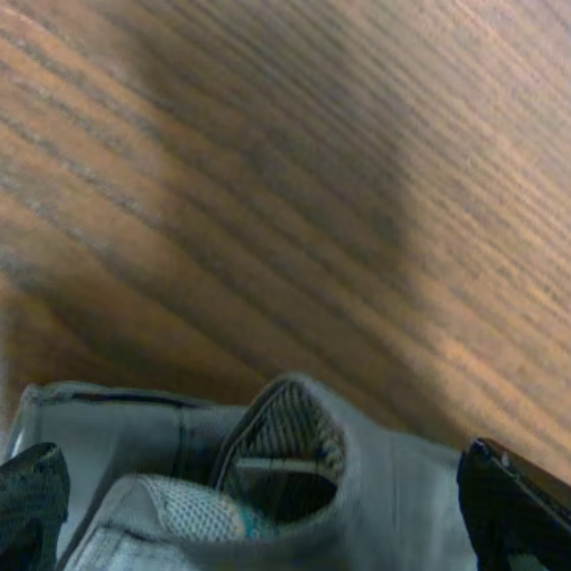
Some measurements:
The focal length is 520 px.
Gripper-to-gray cloth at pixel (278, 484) alignment offset, please. A rough figure will do. Don't use digits.
Right: four millimetres, then down: thirty-four millimetres.
From the fingertips, how far forward (along the gripper axis) is the gray cloth? A rough figure will do. Don't use digits.
Twenty-eight millimetres.
